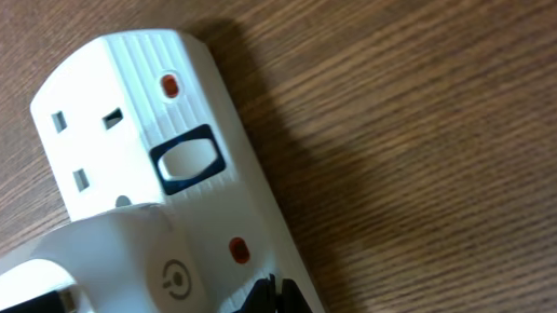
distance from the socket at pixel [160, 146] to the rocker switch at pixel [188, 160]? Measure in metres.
0.010
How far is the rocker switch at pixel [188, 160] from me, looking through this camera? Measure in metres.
0.104
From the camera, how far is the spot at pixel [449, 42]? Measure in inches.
3.8
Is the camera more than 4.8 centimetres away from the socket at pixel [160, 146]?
Yes.
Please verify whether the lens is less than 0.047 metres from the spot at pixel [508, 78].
No.
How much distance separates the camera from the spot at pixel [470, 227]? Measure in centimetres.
9.6
